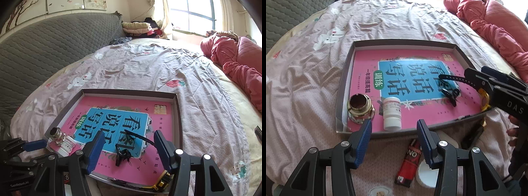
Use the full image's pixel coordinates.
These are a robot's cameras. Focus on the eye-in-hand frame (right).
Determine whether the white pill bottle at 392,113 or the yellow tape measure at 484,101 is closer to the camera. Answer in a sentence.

Of the white pill bottle at 392,113 and the yellow tape measure at 484,101, the shallower in depth is the white pill bottle.

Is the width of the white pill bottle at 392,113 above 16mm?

Yes.

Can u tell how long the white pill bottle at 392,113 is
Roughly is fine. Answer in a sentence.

Tip to tip, the white pill bottle at 392,113 measures about 50mm.

